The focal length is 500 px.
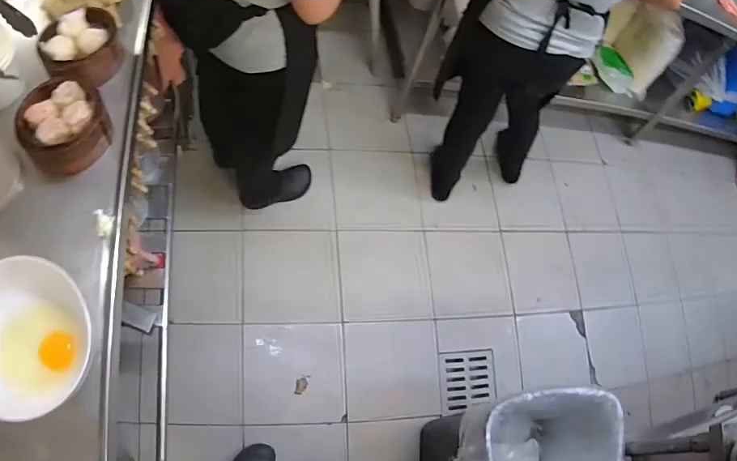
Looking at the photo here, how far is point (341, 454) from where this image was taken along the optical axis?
1.395m

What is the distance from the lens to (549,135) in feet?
6.731

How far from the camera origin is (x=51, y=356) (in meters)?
0.492

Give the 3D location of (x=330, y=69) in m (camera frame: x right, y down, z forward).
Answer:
(-0.136, -0.650, 1.948)

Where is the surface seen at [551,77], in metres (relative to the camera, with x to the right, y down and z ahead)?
(0.502, -0.398, 1.225)

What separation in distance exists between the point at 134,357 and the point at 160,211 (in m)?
0.469

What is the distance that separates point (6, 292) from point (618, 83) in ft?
7.325

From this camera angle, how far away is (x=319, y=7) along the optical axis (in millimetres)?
779

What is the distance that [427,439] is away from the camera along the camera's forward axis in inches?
57.33

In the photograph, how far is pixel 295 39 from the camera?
3.104 feet

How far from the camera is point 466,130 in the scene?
1.472m

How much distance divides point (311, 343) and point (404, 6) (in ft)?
4.247

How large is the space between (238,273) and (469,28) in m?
0.986

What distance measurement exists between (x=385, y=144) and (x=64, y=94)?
1350mm

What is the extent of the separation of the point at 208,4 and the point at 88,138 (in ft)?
1.407

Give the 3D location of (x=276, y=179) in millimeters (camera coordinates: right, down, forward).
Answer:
(-278, -157, 1504)

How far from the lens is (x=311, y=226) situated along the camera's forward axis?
1.638 m

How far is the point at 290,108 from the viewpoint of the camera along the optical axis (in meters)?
1.150
